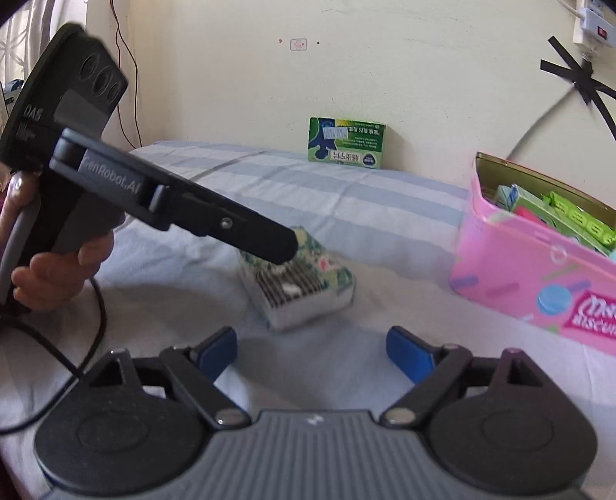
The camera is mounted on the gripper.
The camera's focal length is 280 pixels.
What is the depth value of the spot at pixel (332, 370)? Use centimeters. Answer: approximately 13.7 cm
Distance to the spot at pixel (425, 110) exceeds distance to the spot at pixel (358, 286) by how much? Use centimeters. Answer: approximately 18.8 cm
Checking: how far is the spot at pixel (360, 248) from the spot at pixel (506, 306)? Use centimeters. Answer: approximately 12.2 cm
hey which is further back, the spot at pixel (333, 240) or the spot at pixel (506, 306) Answer: the spot at pixel (333, 240)
So how far away from us is the spot at pixel (360, 248) in this picture? Use centimeters. Answer: approximately 22.9 cm
